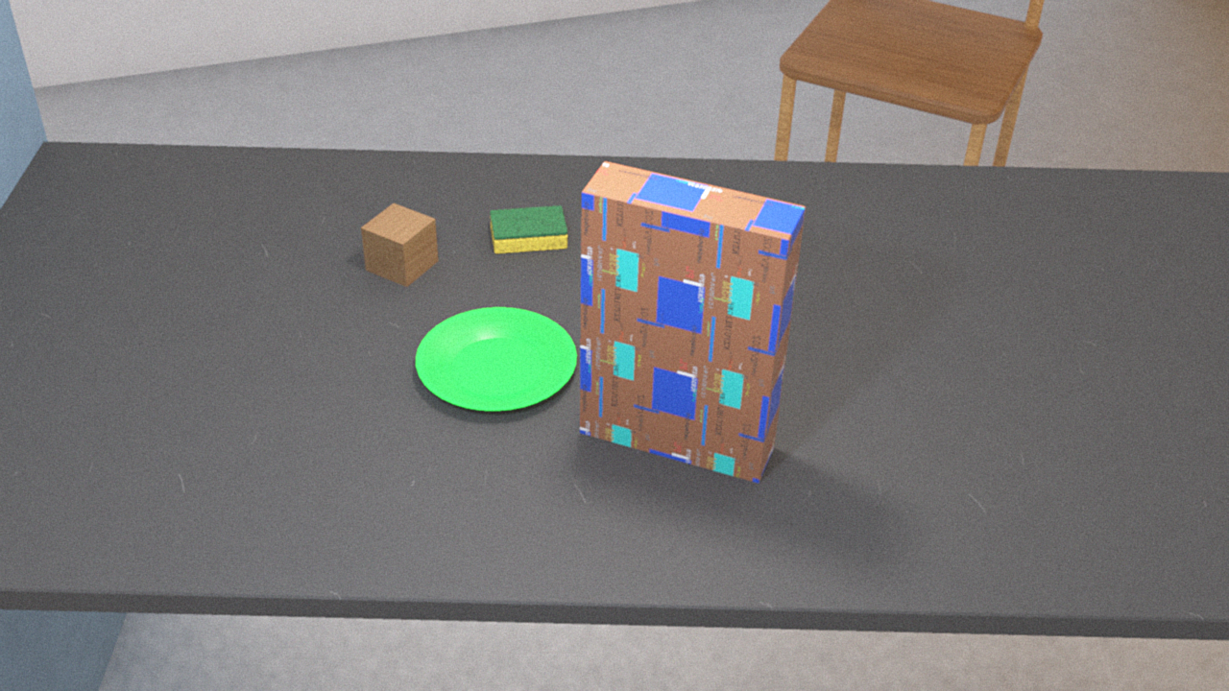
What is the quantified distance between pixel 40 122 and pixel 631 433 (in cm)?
96.3

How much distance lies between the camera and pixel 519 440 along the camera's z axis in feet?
4.628

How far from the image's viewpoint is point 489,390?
1.463 m

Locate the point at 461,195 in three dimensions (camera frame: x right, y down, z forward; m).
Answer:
(-0.194, -0.190, 1.755)

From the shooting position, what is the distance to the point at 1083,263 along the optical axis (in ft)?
5.479

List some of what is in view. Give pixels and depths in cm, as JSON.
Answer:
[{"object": "sponge", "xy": [528, 229], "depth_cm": 165.3}, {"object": "cube", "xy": [399, 245], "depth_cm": 157.0}]

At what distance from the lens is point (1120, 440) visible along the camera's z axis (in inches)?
56.26

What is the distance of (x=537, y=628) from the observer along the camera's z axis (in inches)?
86.41

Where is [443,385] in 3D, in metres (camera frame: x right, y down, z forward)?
(-0.180, 0.042, 1.454)

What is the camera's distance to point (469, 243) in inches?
65.93

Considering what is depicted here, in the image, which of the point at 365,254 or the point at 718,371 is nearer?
the point at 718,371

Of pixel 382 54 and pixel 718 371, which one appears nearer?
pixel 718 371

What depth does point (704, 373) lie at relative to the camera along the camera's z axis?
4.294ft

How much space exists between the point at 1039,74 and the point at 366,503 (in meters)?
2.815

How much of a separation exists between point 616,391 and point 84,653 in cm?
109.6

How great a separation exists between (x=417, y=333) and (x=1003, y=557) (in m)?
0.667

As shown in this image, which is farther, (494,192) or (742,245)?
(494,192)

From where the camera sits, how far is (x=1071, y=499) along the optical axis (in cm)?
136.2
